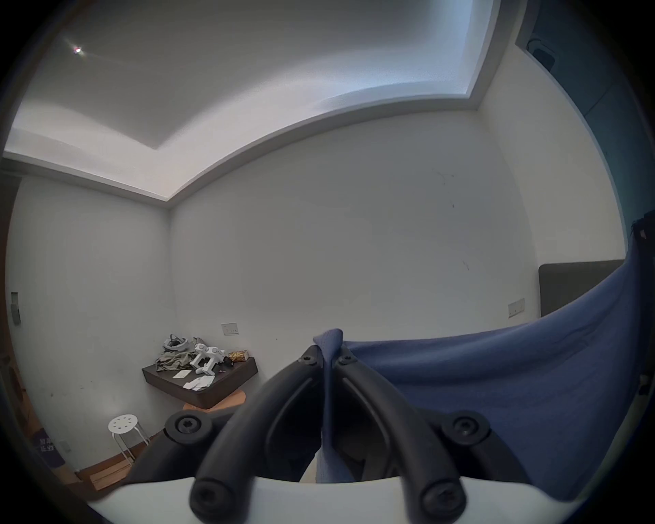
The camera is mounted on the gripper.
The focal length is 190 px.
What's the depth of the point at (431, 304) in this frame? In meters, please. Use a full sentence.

In this image, the depth of the point at (431, 304) is roughly 1.083 meters.

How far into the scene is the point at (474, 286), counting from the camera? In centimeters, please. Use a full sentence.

The depth of the point at (474, 286) is 101.6 centimeters.

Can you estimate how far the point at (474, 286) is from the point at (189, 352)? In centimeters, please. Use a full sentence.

The distance from the point at (189, 352) to the point at (474, 286) is 216.7 centimeters.

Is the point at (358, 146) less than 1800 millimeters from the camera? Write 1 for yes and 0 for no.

1

